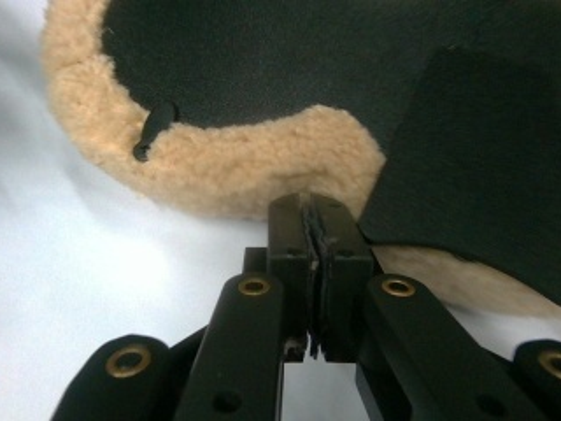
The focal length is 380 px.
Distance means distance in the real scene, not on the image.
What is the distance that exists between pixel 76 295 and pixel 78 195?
0.115 feet

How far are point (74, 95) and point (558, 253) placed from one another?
11.7cm

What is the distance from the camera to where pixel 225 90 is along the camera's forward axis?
98mm

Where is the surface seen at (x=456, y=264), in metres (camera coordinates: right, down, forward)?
(0.038, 0.012, 0.084)

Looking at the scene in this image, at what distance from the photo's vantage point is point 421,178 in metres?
0.084

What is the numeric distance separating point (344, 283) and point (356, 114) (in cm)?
4.3

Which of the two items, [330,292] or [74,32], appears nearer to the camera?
[330,292]

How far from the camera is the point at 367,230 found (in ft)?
0.268

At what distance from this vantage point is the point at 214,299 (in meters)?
0.116

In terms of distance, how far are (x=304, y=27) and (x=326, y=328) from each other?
80 millimetres

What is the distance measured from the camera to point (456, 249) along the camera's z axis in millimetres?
79

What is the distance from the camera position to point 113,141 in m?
0.092

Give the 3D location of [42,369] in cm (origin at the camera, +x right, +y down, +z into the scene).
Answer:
(-6.9, 4.6, 10.8)

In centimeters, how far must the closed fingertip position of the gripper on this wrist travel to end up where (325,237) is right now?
3.6

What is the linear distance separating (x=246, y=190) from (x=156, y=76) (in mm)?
41

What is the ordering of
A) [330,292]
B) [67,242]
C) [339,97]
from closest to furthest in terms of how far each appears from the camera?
[330,292], [339,97], [67,242]

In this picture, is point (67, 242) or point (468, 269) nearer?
point (468, 269)

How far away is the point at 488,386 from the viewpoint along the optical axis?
4.9 cm

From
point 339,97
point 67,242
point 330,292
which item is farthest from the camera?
point 67,242

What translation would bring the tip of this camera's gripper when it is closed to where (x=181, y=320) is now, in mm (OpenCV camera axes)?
(-34, 27, 1)

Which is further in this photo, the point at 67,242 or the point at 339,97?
the point at 67,242

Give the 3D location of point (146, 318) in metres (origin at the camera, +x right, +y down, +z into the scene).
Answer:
(-0.041, 0.033, 0.114)

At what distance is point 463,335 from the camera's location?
5.8 centimetres

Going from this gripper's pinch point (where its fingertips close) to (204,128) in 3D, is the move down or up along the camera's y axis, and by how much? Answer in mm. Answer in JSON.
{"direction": "up", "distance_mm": 27}

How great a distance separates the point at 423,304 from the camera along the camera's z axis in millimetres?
66

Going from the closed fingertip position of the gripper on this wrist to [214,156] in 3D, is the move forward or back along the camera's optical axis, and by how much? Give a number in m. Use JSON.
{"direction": "back", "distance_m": 0.023}
